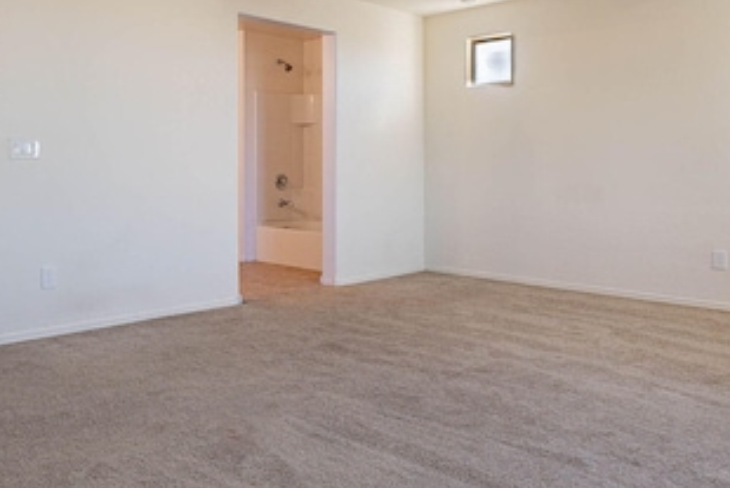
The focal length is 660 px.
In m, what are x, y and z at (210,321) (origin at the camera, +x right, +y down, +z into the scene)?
(-1.07, 0.51, 4.53)

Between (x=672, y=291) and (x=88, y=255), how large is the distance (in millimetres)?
4385

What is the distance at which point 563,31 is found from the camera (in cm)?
582

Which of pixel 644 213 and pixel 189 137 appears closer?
pixel 189 137

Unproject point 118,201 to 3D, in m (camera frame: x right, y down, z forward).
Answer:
(-1.66, -0.30, 4.30)

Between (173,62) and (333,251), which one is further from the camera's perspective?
(333,251)

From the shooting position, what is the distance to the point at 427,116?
6.82 m

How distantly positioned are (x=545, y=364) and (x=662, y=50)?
3.01 meters

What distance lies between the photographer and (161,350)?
3.81 m

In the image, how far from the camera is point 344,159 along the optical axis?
6.02 m

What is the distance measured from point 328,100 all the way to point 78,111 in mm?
2444

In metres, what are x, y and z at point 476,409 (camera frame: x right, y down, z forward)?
(0.47, 0.70, 3.06)

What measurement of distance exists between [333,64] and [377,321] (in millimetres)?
2451

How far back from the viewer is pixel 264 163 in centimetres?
808

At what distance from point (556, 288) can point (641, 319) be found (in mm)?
1162

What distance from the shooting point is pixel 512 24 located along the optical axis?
6.10 meters

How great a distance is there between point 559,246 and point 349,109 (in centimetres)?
221

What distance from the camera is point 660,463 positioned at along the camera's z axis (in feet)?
8.51

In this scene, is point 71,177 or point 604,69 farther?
point 604,69

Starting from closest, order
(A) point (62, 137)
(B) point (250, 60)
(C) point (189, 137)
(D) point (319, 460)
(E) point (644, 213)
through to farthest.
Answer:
(D) point (319, 460) → (A) point (62, 137) → (C) point (189, 137) → (E) point (644, 213) → (B) point (250, 60)

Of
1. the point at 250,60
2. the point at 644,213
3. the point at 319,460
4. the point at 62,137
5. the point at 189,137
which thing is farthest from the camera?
the point at 250,60

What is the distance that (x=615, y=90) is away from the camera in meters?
5.61

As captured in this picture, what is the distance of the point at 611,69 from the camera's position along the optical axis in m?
5.61
